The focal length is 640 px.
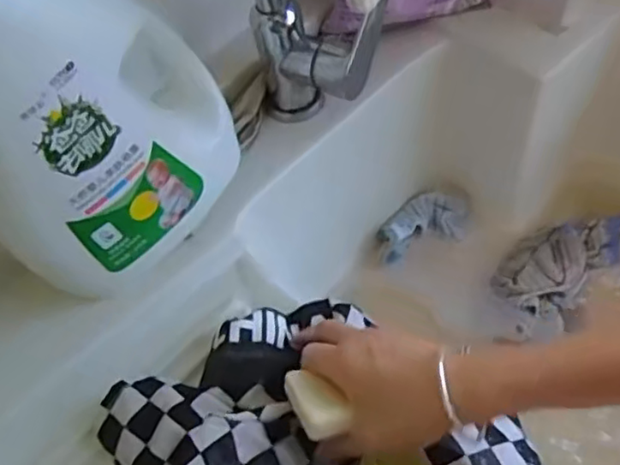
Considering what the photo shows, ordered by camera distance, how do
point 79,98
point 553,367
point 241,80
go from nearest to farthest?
point 553,367, point 79,98, point 241,80

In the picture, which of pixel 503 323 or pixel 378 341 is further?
pixel 503 323

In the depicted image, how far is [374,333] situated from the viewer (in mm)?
382

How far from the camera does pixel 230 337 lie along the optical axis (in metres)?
0.45

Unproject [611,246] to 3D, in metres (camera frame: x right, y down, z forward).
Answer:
(0.320, 0.014, 0.668)

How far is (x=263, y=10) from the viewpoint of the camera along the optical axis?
49.8 centimetres

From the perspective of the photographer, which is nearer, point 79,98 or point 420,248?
point 79,98

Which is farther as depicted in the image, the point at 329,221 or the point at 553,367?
the point at 329,221

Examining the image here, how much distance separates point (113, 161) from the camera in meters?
0.40

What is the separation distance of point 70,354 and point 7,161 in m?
0.18

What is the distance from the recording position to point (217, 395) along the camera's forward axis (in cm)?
42.4

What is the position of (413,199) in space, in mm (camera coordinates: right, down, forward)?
(113, -35, 697)

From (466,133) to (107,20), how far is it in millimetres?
415

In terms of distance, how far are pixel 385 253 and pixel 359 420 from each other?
1.066ft

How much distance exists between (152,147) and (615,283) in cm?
49.7

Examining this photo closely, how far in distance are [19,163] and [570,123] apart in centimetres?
54.3

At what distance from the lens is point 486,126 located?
2.215 ft

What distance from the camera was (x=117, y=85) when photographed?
38.0 cm

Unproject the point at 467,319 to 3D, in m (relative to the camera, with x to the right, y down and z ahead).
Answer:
(0.161, 0.090, 0.650)

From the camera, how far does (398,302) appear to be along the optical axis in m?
0.67

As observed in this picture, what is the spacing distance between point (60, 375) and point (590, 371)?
1.195ft

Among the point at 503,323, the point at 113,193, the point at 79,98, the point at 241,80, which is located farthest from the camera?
the point at 503,323

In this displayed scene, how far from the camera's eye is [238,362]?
1.443 feet
